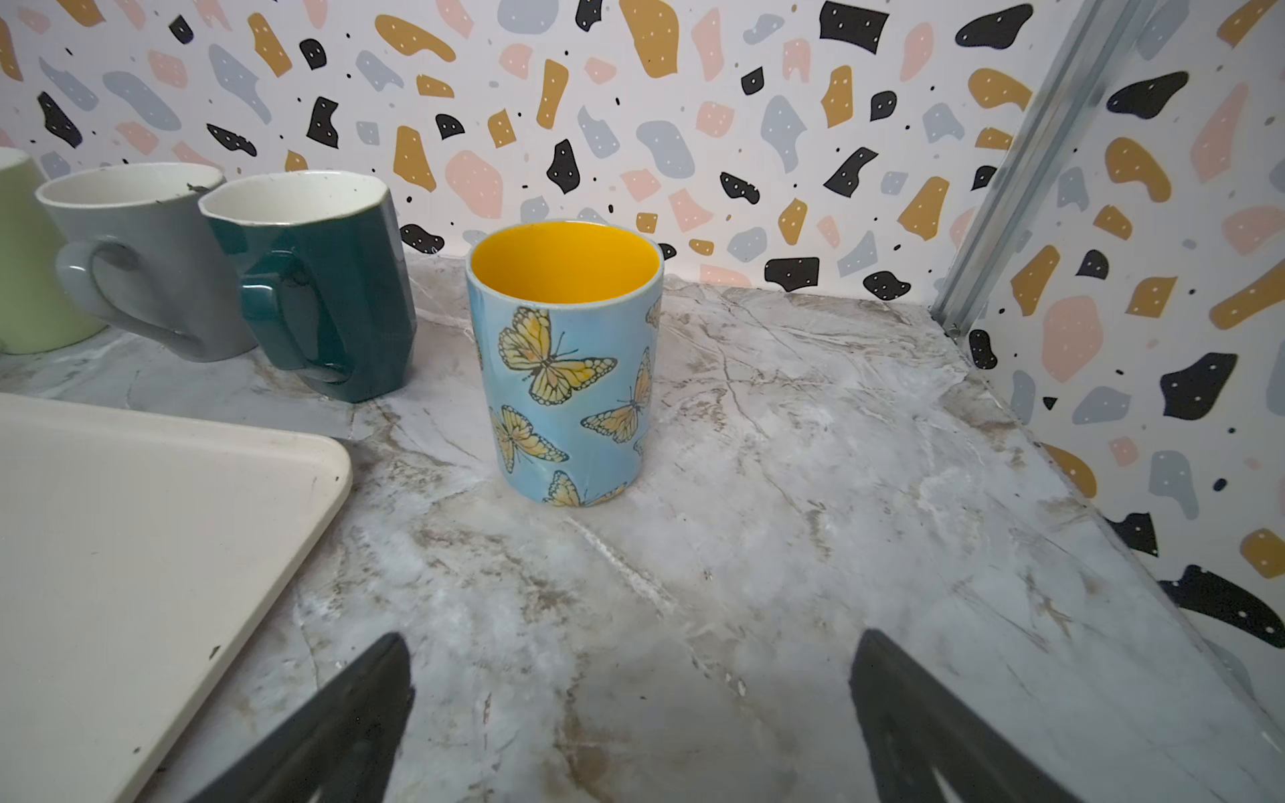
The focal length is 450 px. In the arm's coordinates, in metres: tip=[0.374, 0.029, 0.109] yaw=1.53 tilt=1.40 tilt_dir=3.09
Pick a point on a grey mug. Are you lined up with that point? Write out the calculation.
Grey mug: pixel (139, 256)
Going straight down, the gripper lands at: (614, 802)
Error right in the image ≈ -0.279 m
Error up in the image ≈ 0.199 m
Image right, in the arm's axes = (cos(yaw), sin(yaw)) = (cos(1.53), sin(1.53)) = (0.041, 0.999)
Image up, in the arm's axes = (-sin(yaw), cos(yaw)) = (-0.999, 0.041)
Move = error right × image right + error up × image up = -0.279 × (0.041, 0.999) + 0.199 × (-0.999, 0.041) = (-0.210, -0.271) m
New position = tip + move = (0.374, 0.029) + (-0.210, -0.271) = (0.164, -0.242) m
Distance to move = √((-0.210)² + (-0.271)²) = 0.343 m
Lined up (within 0.02 m)? 0.343 ≥ 0.02, so no
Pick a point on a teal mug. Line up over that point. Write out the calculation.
Teal mug: pixel (326, 285)
Going straight down, the gripper lands at: (614, 802)
Error right in the image ≈ -0.159 m
Error up in the image ≈ 0.172 m
Image right, in the arm's axes = (cos(yaw), sin(yaw)) = (cos(1.53), sin(1.53)) = (0.041, 0.999)
Image up, in the arm's axes = (-sin(yaw), cos(yaw)) = (-0.999, 0.041)
Move = error right × image right + error up × image up = -0.159 × (0.041, 0.999) + 0.172 × (-0.999, 0.041) = (-0.178, -0.152) m
New position = tip + move = (0.374, 0.029) + (-0.178, -0.152) = (0.196, -0.123) m
Distance to move = √((-0.178)² + (-0.152)²) = 0.234 m
Already lined up (within 0.02 m)? 0.234 ≥ 0.02, so no
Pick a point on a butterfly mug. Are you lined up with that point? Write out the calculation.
Butterfly mug: pixel (566, 362)
Going straight down, the gripper lands at: (614, 802)
Error right in the image ≈ -0.027 m
Error up in the image ≈ 0.103 m
Image right, in the arm's axes = (cos(yaw), sin(yaw)) = (cos(1.53), sin(1.53)) = (0.041, 0.999)
Image up, in the arm's axes = (-sin(yaw), cos(yaw)) = (-0.999, 0.041)
Move = error right × image right + error up × image up = -0.027 × (0.041, 0.999) + 0.103 × (-0.999, 0.041) = (-0.104, -0.023) m
New position = tip + move = (0.374, 0.029) + (-0.104, -0.023) = (0.270, 0.006) m
Distance to move = √((-0.104)² + (-0.023)²) = 0.107 m
Lined up (within 0.02 m)? 0.107 ≥ 0.02, so no
